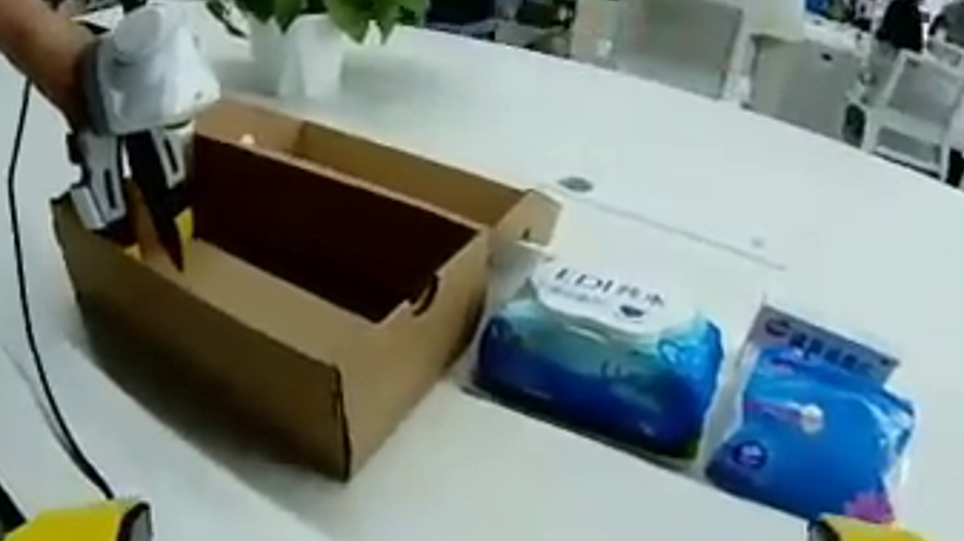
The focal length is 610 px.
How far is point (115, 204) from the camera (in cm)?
34.2
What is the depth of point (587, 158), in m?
0.747
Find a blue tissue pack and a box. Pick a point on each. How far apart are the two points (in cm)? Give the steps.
Blue tissue pack: pixel (584, 347), depth ≈ 35.0 cm
Box: pixel (324, 301), depth ≈ 44.4 cm
Difference across the image ≈ 17.9 cm
Depth difference = 44.4 - 35.0 = 9.4 cm
Distance = √(difference across the image² + depth difference²) = √(17.9² + 9.4²) = 20.2 cm
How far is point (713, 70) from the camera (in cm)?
185.7
